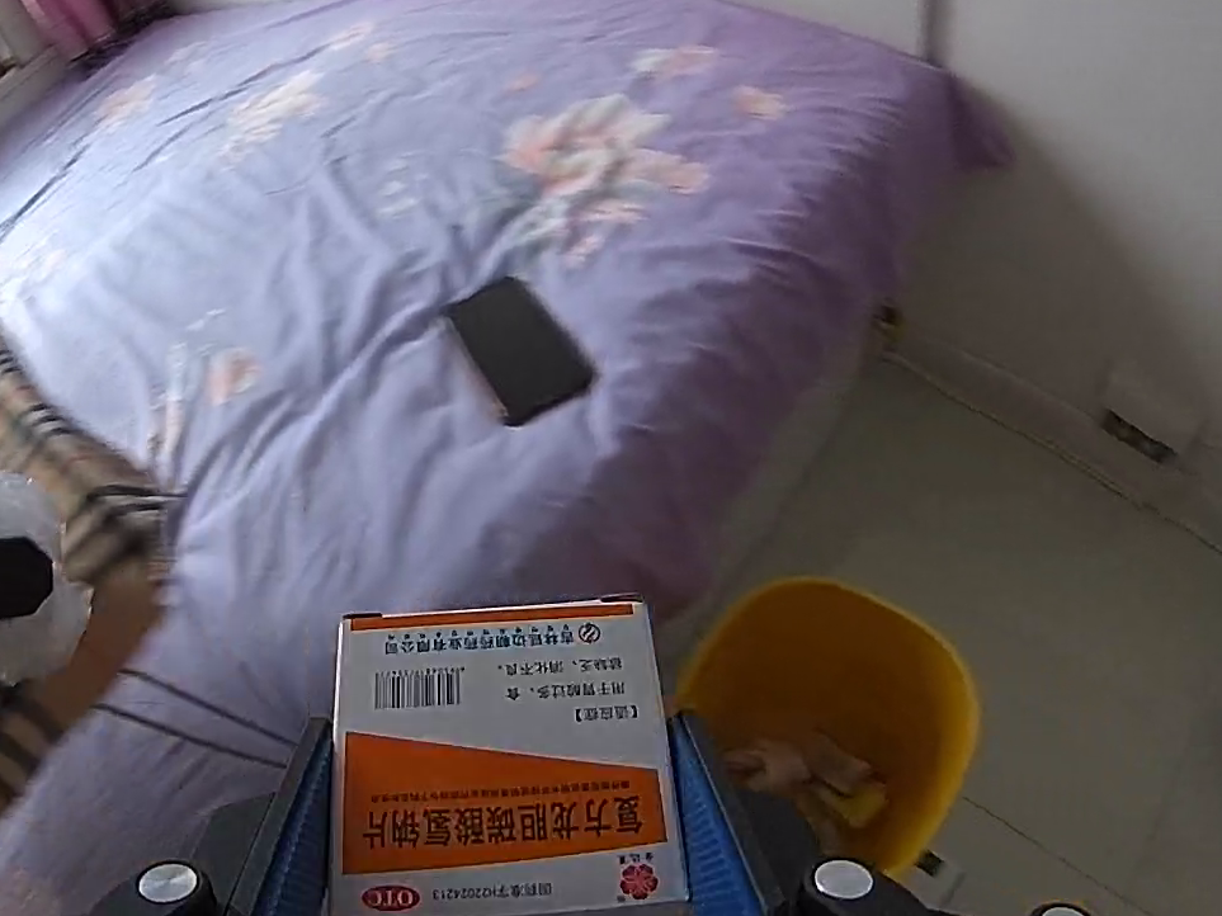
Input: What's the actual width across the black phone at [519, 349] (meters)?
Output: 0.076 m
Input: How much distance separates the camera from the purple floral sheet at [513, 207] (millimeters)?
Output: 696 mm
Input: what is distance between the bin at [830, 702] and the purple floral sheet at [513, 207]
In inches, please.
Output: 21.6 in
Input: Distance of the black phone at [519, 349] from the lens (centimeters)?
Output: 58.6 cm
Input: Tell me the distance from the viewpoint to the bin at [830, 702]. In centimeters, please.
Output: 66.2 cm
